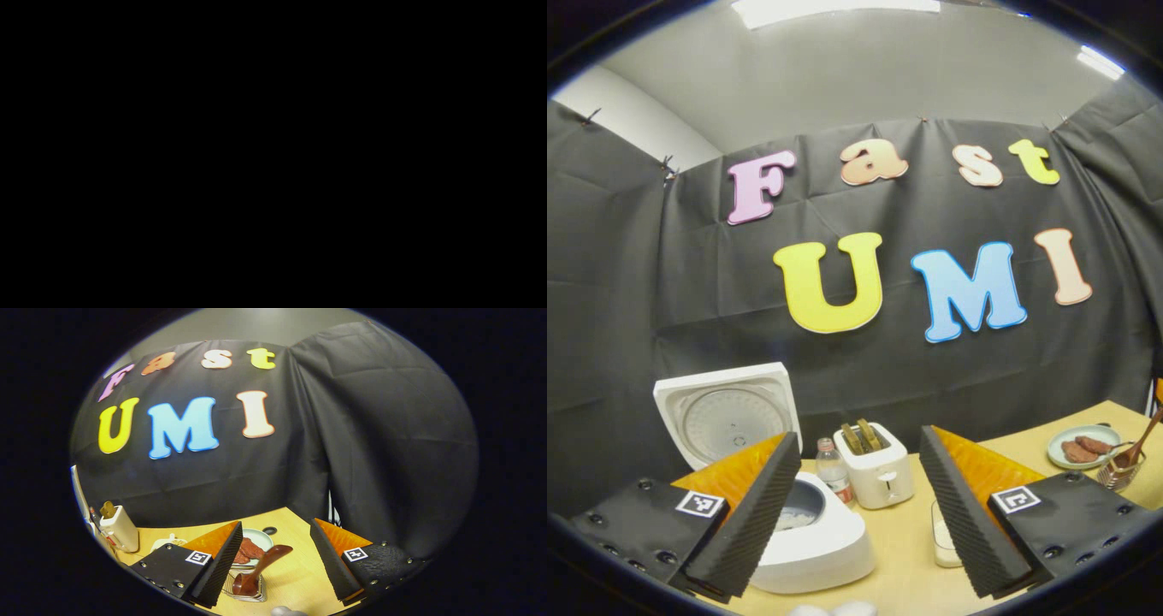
Prompt: What's the distance from my viewpoint to the point at [340, 464]? No need to be exact. Say it as you would aloud.
Response: Sixty-four centimetres

Prompt: Using depth, how far is the point at [164, 460] from the point at [283, 448]? No need to be exact. Say it as you would aloud.
Response: Sixty centimetres

Prompt: Depth estimate for the point at [262, 399], please. No need to be exact. Say it as you would aloud.
Response: Sixty-nine centimetres

Prompt: Please tell me the depth of the point at [254, 508] as seen from the camera. No need to be exact. Say it as you would aloud.
Response: Sixty-seven centimetres

Prompt: For the point at [341, 552] and the point at [290, 420], whose distance to the camera is larger?
Response: The point at [290, 420]

Prompt: Estimate how far from the lens the point at [164, 460] is. No need to be exact. Say it as you would aloud.
Response: Forty-seven centimetres

Prompt: How far is the point at [283, 448] from me, looking through this camera? No need to be exact. Say it as you would aloud.
Response: Seventy-two centimetres

Prompt: Measure how far the point at [254, 508] and the point at [341, 552] are from each other. No need to be exact. Say it as you would aloud.
Response: Sixty-four centimetres

